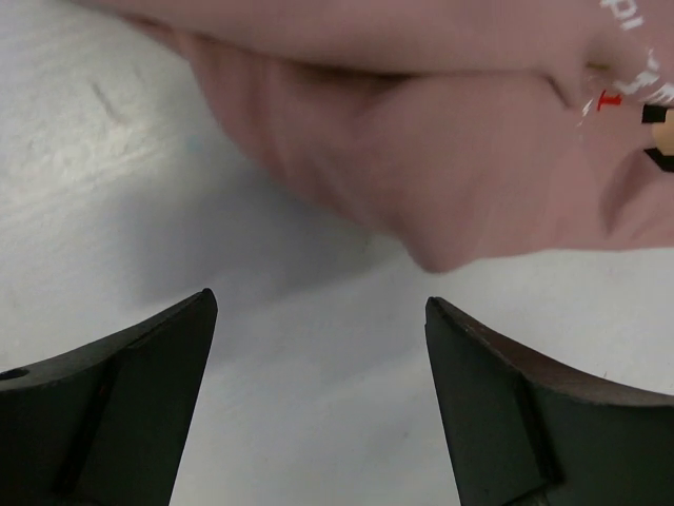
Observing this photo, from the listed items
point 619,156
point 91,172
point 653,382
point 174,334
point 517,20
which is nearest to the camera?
point 174,334

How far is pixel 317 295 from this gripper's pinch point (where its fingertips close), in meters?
0.048

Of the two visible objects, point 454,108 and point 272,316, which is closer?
point 454,108

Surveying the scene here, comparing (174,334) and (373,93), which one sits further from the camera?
(373,93)

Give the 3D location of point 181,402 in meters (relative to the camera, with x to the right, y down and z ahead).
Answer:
(-0.044, 0.042, 0.118)

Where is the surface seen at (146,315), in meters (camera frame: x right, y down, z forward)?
(-0.080, 0.026, 0.175)

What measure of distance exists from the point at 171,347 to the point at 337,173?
0.260 feet

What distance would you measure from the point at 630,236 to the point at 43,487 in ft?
0.857

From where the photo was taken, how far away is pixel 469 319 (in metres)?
0.120

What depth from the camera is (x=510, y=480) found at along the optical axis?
77mm

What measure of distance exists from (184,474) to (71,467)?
0.493 ft

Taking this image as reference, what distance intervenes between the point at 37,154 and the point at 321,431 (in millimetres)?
180

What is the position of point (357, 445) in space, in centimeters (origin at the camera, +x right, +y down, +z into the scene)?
(1.2, 10.6, 22.9)

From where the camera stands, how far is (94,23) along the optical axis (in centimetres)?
14.3

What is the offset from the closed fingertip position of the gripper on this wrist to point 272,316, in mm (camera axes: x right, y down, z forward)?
(-24, 11, 43)

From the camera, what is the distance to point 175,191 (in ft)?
0.543

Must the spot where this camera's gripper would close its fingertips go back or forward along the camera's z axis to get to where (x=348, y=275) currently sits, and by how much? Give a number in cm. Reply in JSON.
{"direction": "forward", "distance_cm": 5.0}

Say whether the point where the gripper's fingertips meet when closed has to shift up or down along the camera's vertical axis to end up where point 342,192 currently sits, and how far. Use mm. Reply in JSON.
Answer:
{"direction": "up", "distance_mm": 41}

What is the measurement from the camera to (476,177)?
156 millimetres

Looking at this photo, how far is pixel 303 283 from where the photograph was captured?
19.3 cm

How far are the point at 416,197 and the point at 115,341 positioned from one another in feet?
0.351

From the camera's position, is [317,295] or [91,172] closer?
[91,172]

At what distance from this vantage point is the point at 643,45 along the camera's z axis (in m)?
0.157

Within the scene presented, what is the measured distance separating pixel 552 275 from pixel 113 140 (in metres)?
0.235

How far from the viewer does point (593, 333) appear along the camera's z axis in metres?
0.267

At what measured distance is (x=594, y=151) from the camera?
0.693ft

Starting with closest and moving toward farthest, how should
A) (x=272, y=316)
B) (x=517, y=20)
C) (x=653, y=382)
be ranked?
1. (x=517, y=20)
2. (x=272, y=316)
3. (x=653, y=382)
